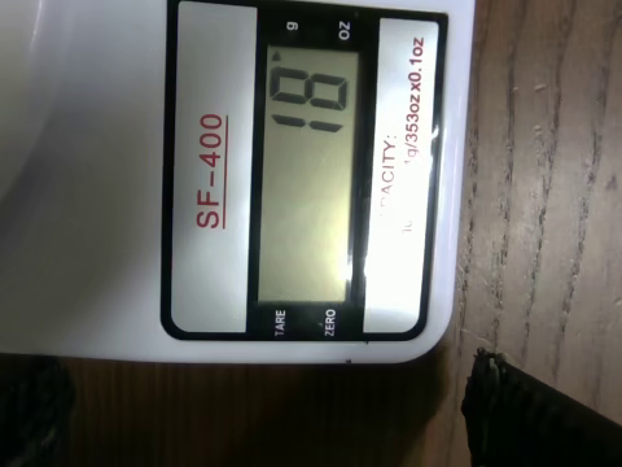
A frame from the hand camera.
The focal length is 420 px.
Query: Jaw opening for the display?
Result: 0.7 in
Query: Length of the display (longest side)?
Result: 2.0 in
